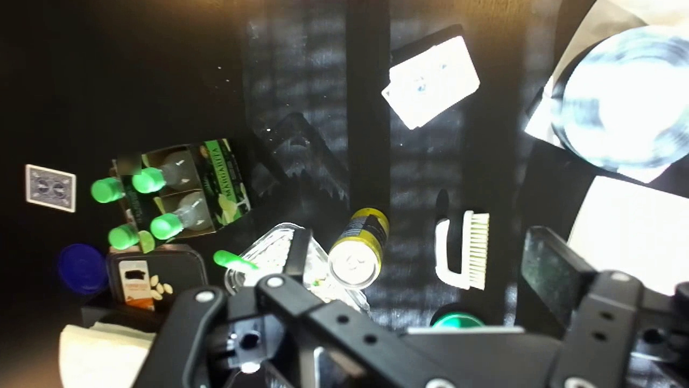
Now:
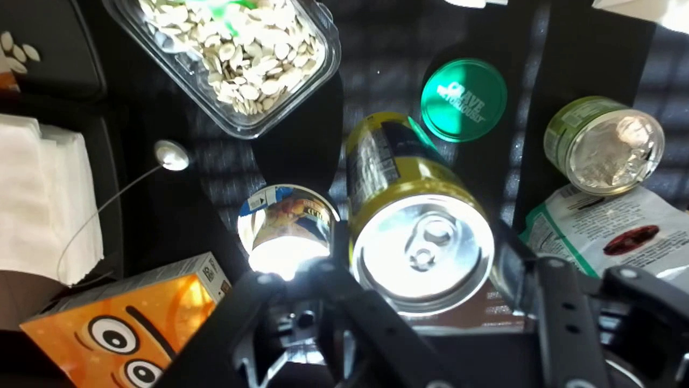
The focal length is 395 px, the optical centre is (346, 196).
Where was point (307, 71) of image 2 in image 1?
hidden
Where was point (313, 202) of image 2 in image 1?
out of view
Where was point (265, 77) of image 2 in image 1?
hidden
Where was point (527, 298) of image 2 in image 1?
on the gripper
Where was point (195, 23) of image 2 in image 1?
hidden
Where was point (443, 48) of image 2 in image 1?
[443, 304]
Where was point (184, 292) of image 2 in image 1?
out of view
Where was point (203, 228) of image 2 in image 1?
out of view
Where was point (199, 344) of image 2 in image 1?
on the gripper
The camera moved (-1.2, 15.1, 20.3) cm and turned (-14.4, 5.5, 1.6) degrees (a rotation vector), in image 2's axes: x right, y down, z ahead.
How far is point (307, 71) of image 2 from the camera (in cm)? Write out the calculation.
In image 1: hidden, so can't triangulate
Depth ≈ 36.1 cm
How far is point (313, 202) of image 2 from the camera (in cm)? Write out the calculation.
In image 1: out of view, so can't triangulate
Depth ≈ 41.0 cm
